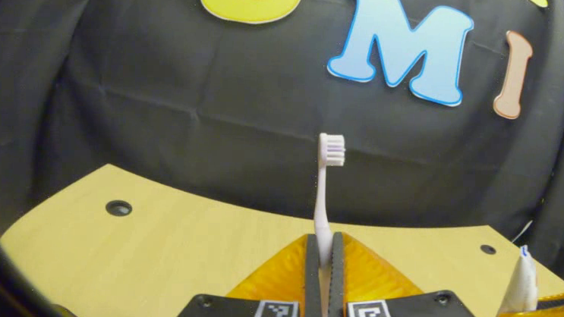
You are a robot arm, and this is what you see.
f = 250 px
The range from the camera to the spot at <495, 67> is 45.2 centimeters.
Given the spot at <401, 284> and the spot at <165, 145>, the farther one from the lens is the spot at <165, 145>.
The spot at <319, 79> sits 54.7 centimeters from the camera.
In this image, the depth of the spot at <388, 133> is roughly 58.4 centimeters.
